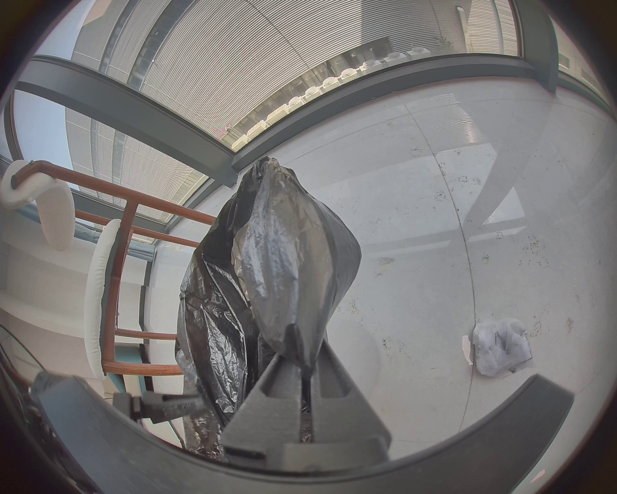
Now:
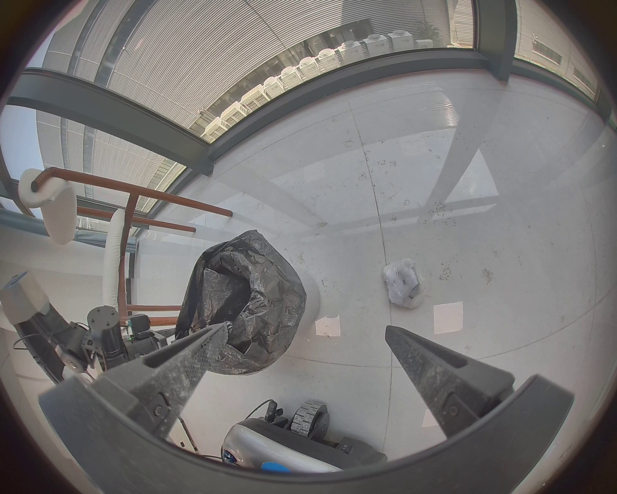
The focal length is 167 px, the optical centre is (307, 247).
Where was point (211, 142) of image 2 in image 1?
[236, 150]
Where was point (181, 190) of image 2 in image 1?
[201, 203]
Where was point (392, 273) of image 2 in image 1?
[489, 337]
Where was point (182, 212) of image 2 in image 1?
[197, 224]
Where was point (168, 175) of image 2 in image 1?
[192, 187]
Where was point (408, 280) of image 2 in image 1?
[516, 351]
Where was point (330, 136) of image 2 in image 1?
[388, 143]
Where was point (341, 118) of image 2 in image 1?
[399, 122]
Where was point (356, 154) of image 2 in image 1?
[427, 166]
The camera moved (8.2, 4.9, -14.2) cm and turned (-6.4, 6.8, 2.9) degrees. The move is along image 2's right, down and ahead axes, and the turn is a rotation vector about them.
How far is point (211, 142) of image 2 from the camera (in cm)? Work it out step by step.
Match in image 1: (236, 150)
Lens distortion: too large to triangulate
Estimated depth ≈ 79.6 cm
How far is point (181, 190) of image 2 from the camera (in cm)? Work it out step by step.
Match in image 1: (201, 203)
Lens distortion: too large to triangulate
Estimated depth ≈ 104.9 cm
